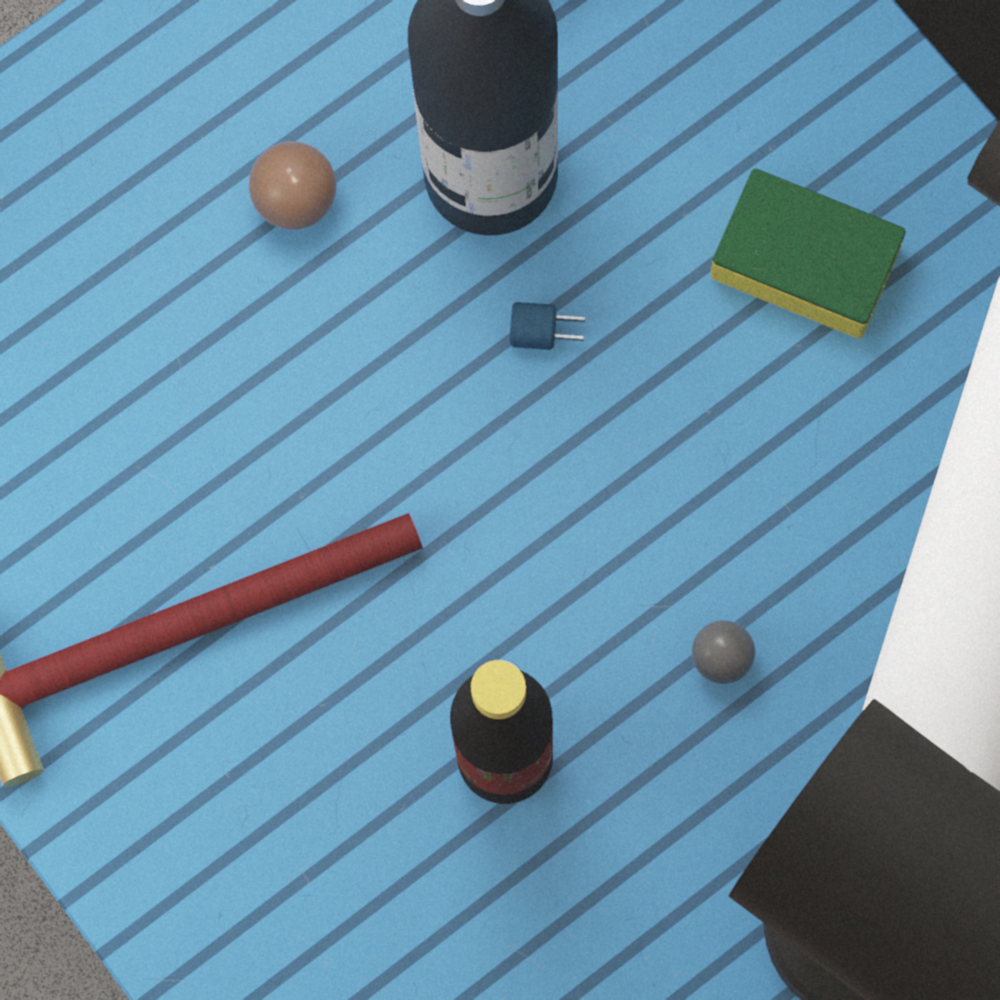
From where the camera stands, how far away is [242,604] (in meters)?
1.985

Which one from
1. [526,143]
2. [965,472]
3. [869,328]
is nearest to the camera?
[965,472]

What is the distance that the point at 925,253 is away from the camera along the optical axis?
205.8 centimetres

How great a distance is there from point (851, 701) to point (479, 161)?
40.9 cm

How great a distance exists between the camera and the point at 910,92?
6.843ft

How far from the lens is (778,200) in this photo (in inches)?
79.89

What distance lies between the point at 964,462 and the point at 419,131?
771mm

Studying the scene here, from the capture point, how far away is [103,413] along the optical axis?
2.042 m

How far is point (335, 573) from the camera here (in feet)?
6.531

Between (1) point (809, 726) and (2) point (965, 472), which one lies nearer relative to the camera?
(2) point (965, 472)

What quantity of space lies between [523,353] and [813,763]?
323 millimetres

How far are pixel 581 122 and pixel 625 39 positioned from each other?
0.065 metres

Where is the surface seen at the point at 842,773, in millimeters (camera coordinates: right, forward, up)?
(123, 1144, -98)

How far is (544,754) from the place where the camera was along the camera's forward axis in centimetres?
187.6

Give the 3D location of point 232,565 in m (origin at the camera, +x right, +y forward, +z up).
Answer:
(-0.170, 2.015, -0.042)

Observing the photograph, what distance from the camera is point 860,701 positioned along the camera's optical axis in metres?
1.987

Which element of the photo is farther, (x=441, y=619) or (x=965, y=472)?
(x=441, y=619)

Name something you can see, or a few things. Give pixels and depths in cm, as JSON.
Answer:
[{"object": "sponge", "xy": [807, 253], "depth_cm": 202.0}, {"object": "plug", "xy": [537, 326], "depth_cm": 202.5}]
